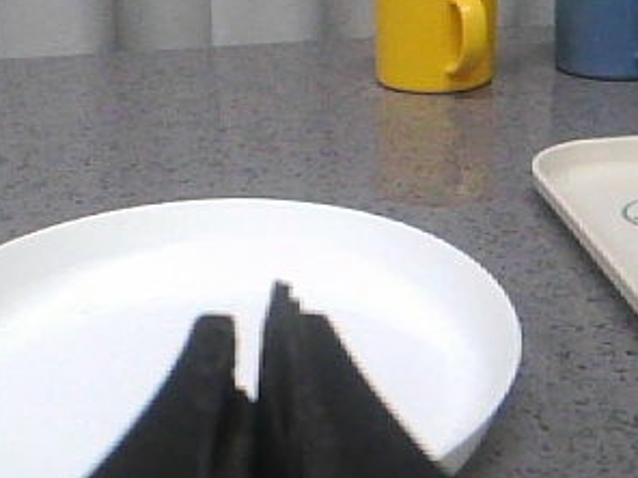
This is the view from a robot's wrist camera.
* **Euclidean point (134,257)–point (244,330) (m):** 0.058
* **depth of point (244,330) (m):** 0.352
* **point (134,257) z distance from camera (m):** 0.383
